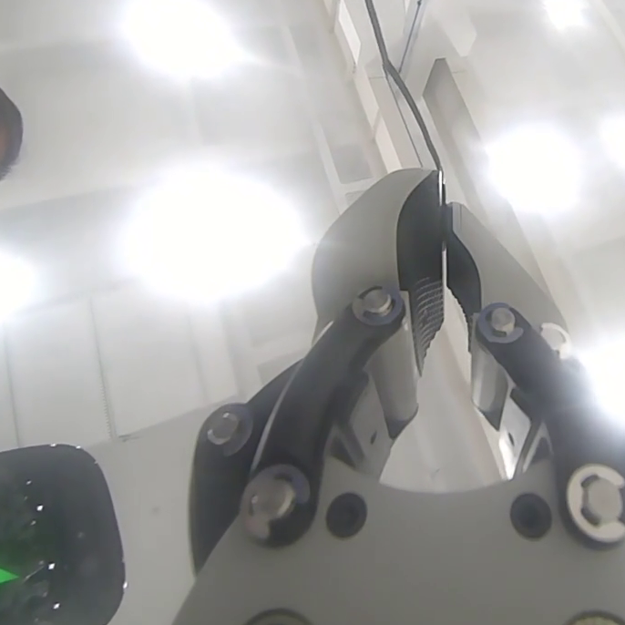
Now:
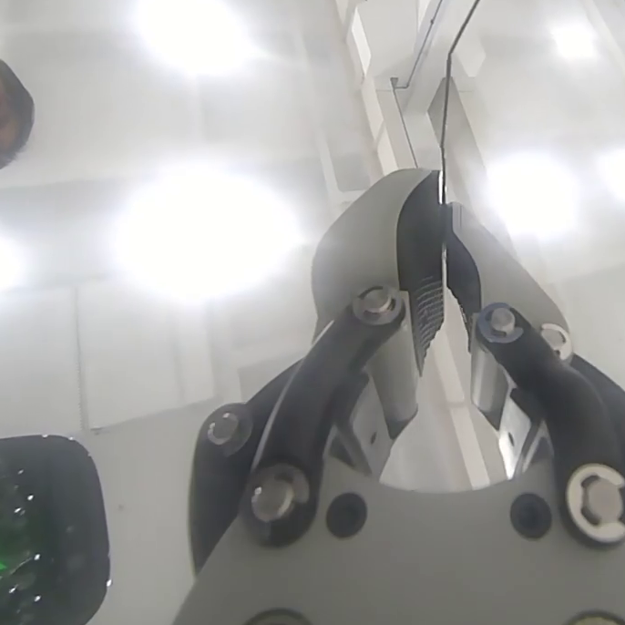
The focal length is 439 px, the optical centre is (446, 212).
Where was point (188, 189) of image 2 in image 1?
[190, 194]
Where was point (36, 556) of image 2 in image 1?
[50, 565]
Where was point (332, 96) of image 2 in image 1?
[325, 87]
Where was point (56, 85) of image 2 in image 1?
[50, 100]
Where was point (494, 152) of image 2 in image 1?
[493, 131]
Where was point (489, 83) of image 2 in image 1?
[482, 61]
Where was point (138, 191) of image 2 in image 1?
[141, 200]
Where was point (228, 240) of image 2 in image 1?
[235, 241]
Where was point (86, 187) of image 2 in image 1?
[89, 199]
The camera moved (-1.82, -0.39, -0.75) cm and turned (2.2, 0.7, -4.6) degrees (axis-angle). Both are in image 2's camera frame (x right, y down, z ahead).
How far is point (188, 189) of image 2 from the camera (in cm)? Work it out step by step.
Same point in image 1: (190, 194)
Lens distortion: small
Corrected for the turn = (190, 194) rotated by (-2.2, -0.7, 4.6) degrees = (185, 190)
Parallax in x = 185 - 188 = -3 px, too small to triangulate
Estimated depth ≈ 441.1 cm
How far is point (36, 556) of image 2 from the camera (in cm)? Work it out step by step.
Same point in image 1: (50, 565)
Lens distortion: too large to triangulate
Estimated depth ≈ 27.1 cm
